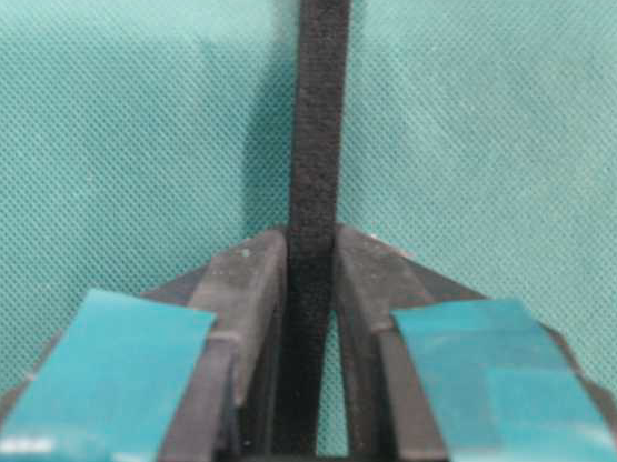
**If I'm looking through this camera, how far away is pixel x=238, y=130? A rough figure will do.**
Around 140 millimeters

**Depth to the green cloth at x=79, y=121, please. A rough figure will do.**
Around 139 millimeters

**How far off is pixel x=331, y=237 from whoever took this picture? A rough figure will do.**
Around 141 millimeters

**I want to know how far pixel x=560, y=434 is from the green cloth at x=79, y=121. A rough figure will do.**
Around 108 millimeters

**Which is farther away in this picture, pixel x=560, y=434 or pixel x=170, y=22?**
Pixel x=170, y=22

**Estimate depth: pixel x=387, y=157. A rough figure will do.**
Around 141 millimeters

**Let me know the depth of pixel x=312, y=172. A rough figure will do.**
Around 138 millimeters

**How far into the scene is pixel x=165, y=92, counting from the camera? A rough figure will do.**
Around 139 millimeters

